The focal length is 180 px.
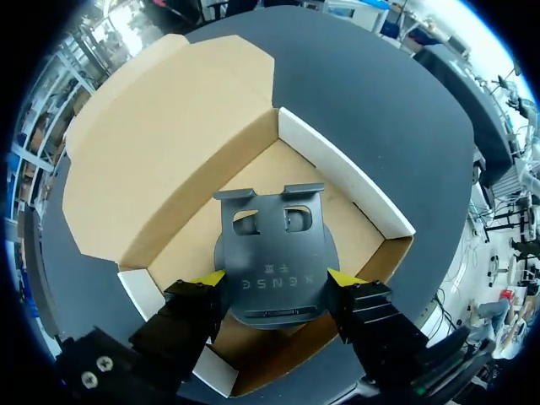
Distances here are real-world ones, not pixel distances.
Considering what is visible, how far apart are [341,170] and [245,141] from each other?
0.080 m

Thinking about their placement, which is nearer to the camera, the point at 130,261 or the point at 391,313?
the point at 391,313

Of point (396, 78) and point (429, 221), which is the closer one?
point (429, 221)

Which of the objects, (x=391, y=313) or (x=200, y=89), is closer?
(x=391, y=313)

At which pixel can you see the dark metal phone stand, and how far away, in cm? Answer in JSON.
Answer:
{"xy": [275, 253], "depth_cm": 10.4}

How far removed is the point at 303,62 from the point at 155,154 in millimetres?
237

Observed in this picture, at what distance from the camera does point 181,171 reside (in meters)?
0.118

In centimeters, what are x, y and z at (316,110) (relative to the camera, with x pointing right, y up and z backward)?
(4.3, 11.1, -17.5)

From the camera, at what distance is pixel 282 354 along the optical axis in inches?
4.36

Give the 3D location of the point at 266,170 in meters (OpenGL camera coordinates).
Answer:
(-0.011, 0.034, -0.158)

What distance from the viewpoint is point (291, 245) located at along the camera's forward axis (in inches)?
4.14

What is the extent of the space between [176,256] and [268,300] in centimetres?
10.1

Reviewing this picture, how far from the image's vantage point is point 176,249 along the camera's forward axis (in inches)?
5.72

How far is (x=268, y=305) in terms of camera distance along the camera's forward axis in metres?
0.099

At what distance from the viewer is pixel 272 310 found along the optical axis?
0.099m

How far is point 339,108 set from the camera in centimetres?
17.6

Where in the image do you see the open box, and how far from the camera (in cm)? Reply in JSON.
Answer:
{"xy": [342, 169], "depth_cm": 12.9}

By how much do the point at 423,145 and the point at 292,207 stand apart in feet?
0.696

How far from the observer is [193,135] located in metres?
0.118
